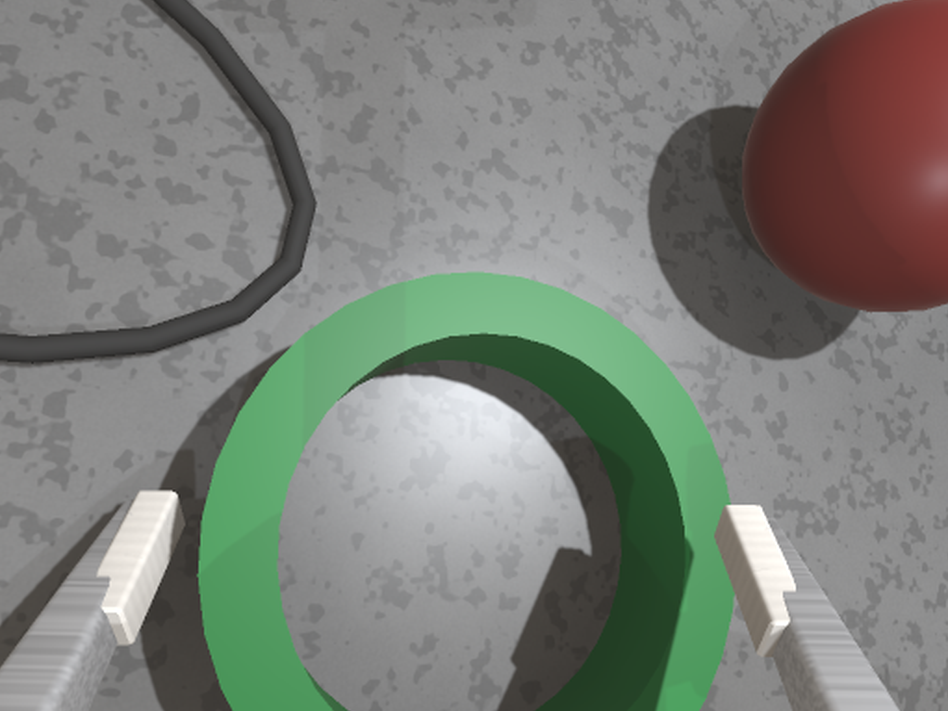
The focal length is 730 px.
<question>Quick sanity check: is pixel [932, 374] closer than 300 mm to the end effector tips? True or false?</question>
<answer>true</answer>
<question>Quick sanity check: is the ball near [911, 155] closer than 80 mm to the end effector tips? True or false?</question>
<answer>false</answer>
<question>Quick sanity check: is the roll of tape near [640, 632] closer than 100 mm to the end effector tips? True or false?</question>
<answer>true</answer>
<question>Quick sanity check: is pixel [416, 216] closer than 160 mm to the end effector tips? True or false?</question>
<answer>true</answer>
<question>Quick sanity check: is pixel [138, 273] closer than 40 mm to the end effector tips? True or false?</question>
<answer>false</answer>
